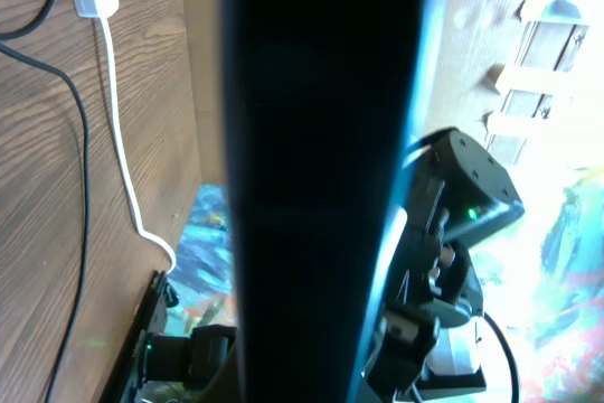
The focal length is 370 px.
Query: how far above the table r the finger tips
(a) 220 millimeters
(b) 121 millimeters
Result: a
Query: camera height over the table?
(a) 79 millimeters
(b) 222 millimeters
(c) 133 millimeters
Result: b
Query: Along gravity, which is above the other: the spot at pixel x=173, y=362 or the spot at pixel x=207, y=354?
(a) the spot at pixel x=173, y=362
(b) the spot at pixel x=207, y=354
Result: b
